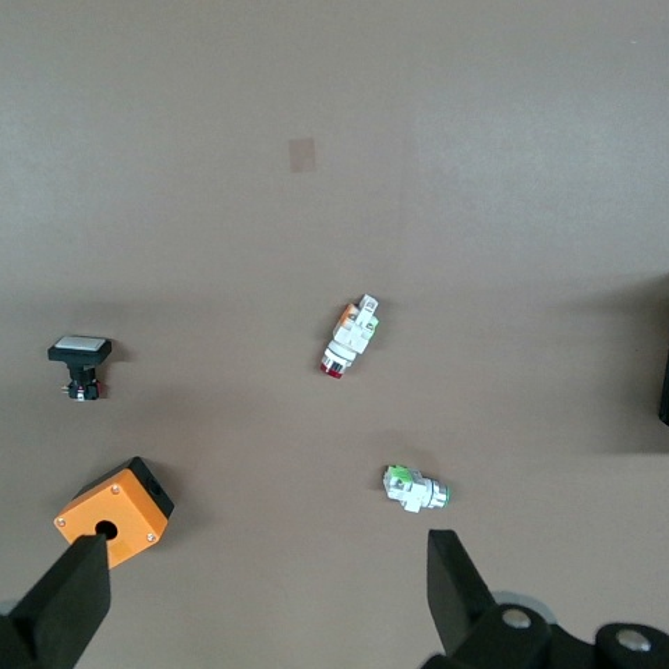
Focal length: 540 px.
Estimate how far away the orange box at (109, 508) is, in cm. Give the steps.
True span ≈ 8.0 cm
Edge pixels: (92, 483), (140, 551)
Span in pixels = √((140 − 92)² + (551 − 483)²) = 83 px
Depth = focal length × true span ÷ span in pixels = 540 × 8.0 ÷ 83 = 52.0 cm
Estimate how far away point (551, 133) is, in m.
0.490
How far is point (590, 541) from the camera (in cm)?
57.9
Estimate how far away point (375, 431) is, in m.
0.553
